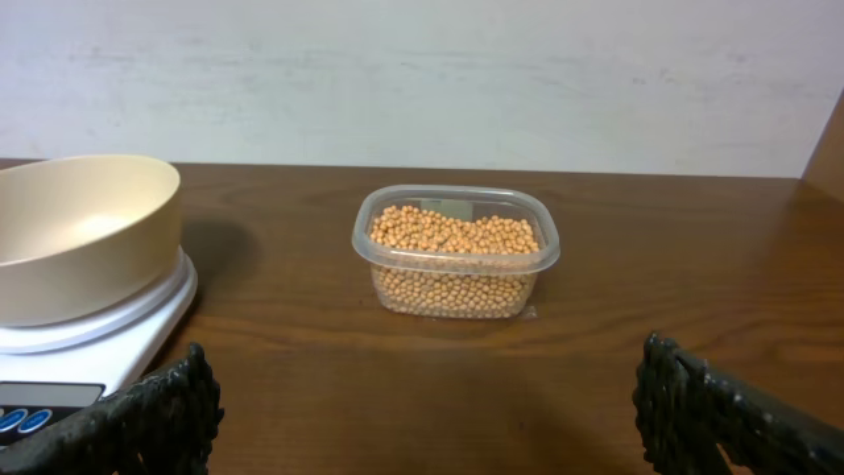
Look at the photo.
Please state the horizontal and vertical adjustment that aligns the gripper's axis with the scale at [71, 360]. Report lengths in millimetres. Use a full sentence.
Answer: The sideways and vertical offset from the gripper's axis to the scale at [71, 360] is 231 millimetres left and 122 millimetres down.
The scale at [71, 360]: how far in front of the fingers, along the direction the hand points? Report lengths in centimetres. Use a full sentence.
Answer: The forward offset of the scale at [71, 360] from the gripper's fingertips along the gripper's pointing direction is 14.8 centimetres.
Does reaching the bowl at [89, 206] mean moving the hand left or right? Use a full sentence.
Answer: Measured against the claw, the bowl at [89, 206] lies left.
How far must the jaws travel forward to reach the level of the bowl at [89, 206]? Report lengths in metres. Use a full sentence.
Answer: Depth-wise, along the approach, the bowl at [89, 206] lies in front of the fingers by 0.269 metres.
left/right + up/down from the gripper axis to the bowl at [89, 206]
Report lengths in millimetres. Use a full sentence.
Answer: The in-plane displacement from the gripper axis to the bowl at [89, 206] amounts to 286 millimetres left and 58 millimetres down.
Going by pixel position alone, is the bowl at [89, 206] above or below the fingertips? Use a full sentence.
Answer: The bowl at [89, 206] appears above the fingertips in the image.
